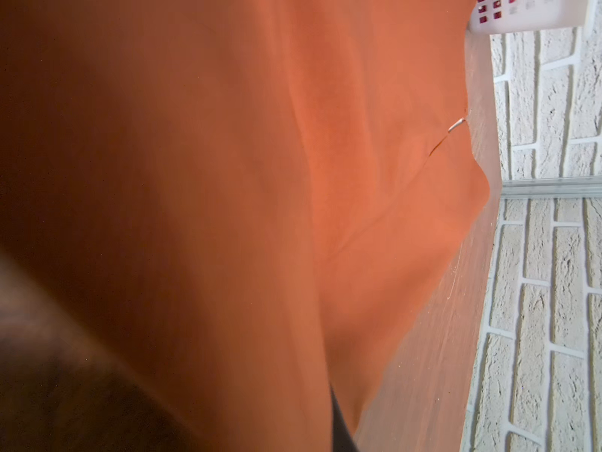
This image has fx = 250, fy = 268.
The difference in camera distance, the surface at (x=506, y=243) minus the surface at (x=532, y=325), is 4 inches.
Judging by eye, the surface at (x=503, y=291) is 21 inches from the camera.
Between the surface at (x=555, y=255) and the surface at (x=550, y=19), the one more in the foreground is the surface at (x=550, y=19).
